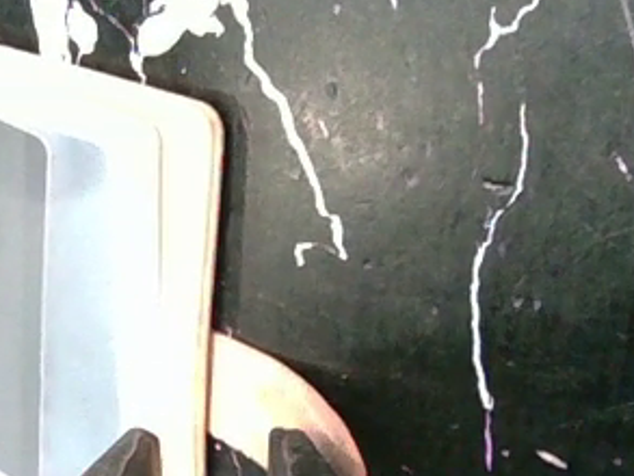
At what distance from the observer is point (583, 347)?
0.13 m

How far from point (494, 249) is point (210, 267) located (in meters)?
0.05

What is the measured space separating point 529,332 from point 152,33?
0.257 feet

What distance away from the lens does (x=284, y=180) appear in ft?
0.49

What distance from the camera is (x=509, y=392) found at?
13.6 centimetres

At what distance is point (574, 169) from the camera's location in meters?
0.12

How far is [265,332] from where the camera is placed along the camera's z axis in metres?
0.16

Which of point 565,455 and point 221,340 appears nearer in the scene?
point 565,455

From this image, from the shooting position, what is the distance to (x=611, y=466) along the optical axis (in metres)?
0.13

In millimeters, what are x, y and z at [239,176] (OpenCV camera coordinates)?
(-13, -10, 156)

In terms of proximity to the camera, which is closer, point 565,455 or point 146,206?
point 565,455

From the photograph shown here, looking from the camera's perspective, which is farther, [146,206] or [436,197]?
[146,206]

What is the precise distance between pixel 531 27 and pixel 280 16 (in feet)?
0.13

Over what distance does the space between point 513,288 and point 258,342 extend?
50 millimetres

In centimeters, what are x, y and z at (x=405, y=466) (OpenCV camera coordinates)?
(1.4, 3.7, 15.1)

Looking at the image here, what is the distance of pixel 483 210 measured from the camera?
13.1 cm

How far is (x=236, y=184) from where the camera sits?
0.513ft

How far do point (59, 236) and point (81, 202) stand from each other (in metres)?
0.01

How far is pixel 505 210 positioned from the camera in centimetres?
12.9

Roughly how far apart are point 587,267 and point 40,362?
117 mm

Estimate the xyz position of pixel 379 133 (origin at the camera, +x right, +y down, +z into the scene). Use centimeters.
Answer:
(0.9, -1.5, 13.7)
